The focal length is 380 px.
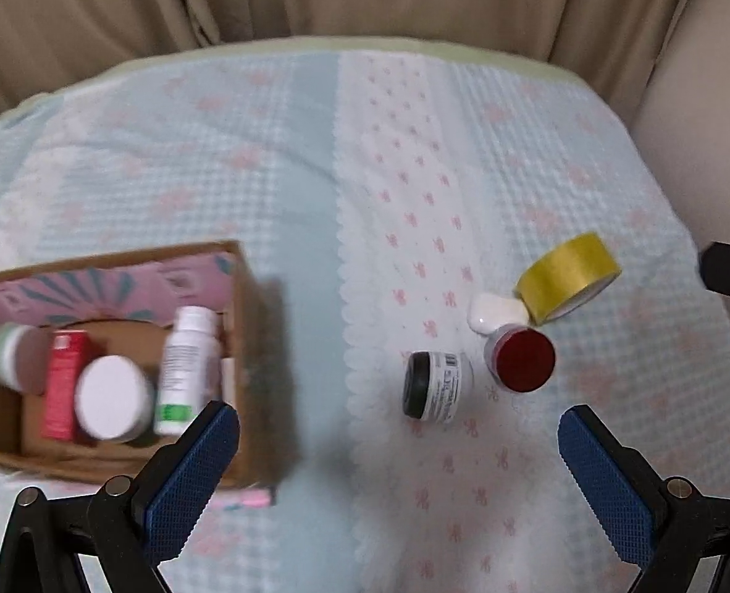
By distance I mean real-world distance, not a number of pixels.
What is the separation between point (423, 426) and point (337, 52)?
601 mm

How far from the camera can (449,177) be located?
0.42m

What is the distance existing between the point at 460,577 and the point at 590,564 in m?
0.12

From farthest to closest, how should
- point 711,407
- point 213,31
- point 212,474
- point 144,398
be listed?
point 213,31 > point 711,407 > point 144,398 > point 212,474

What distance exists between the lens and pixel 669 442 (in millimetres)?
270

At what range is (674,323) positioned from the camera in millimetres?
340

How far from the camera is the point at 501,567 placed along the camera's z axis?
0.23 meters

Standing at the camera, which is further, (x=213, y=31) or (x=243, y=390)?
(x=213, y=31)

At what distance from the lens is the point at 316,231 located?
1.237 ft

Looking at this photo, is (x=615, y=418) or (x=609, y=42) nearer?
(x=615, y=418)

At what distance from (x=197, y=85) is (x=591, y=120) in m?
0.67

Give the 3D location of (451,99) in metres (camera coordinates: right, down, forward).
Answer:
(0.125, -0.298, 0.507)

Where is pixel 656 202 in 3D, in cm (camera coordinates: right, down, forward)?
(43.9, -14.9, 44.0)

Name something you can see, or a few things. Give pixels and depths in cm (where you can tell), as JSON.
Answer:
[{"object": "box", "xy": [252, 316]}, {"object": "bed", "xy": [289, 180], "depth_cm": 41.0}]

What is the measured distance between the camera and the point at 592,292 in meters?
0.30

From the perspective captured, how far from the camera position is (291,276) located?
1.149ft

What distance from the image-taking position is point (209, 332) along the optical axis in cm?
28.5
